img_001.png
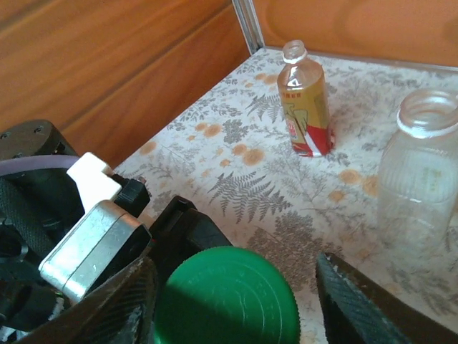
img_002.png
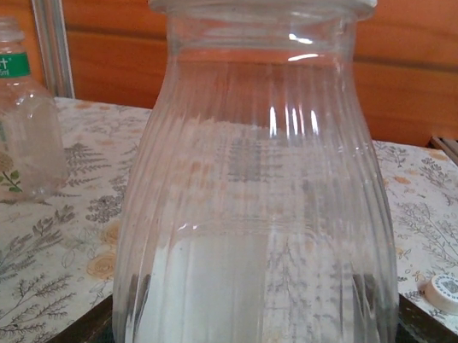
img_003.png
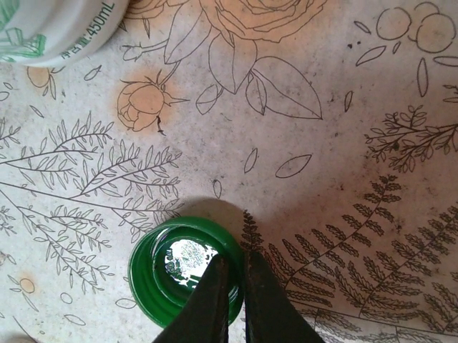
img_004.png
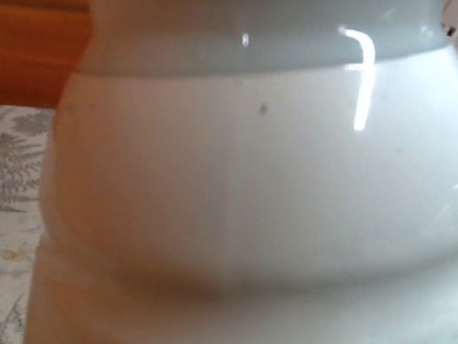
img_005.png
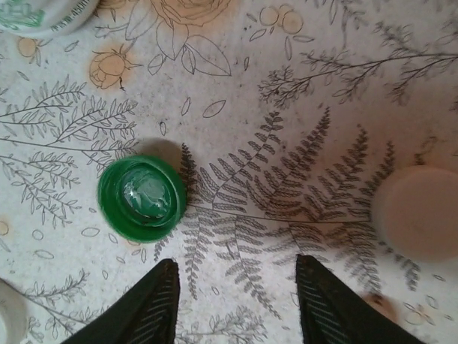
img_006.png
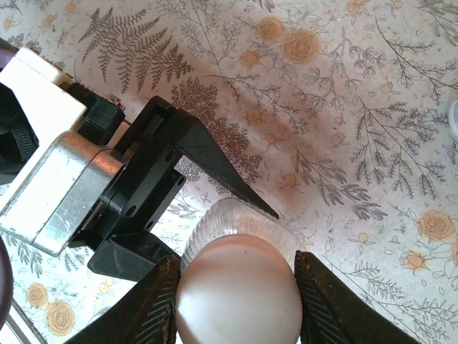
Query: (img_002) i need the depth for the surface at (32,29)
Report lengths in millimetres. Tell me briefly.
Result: 632 mm, roughly.
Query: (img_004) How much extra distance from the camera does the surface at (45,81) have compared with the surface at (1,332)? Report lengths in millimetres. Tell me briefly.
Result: 315 mm farther.
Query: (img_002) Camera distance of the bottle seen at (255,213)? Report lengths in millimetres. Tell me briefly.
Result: Depth: 71 mm.
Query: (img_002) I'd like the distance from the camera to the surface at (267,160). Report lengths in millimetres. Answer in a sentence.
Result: It's 74 mm away.
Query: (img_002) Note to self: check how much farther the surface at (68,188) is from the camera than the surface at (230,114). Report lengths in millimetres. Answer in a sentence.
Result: I'd say 279 mm.
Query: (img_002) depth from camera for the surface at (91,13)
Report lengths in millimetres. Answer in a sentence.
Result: The surface at (91,13) sits about 632 mm away.
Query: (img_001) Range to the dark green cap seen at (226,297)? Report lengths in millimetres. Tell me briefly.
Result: 81 mm or so.
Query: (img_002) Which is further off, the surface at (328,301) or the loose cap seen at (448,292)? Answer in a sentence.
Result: The farther one is the loose cap seen at (448,292).
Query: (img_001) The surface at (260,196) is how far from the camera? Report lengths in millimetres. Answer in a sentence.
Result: It's about 455 mm away.
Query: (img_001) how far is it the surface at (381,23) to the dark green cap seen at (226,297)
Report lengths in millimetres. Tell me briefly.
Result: approx 649 mm
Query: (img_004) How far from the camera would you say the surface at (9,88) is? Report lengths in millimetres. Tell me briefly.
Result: 639 mm.
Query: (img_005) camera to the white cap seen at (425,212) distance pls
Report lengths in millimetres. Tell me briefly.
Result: About 117 mm.
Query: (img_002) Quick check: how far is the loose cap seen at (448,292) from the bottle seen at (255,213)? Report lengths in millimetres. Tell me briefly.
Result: About 238 mm, straight-line.
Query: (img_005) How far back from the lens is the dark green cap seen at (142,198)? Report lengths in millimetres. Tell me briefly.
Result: Maybe 143 mm.
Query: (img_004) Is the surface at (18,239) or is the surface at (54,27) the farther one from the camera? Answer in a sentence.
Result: The more distant is the surface at (54,27).
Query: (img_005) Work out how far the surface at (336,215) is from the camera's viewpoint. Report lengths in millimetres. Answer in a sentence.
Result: It's 132 mm away.
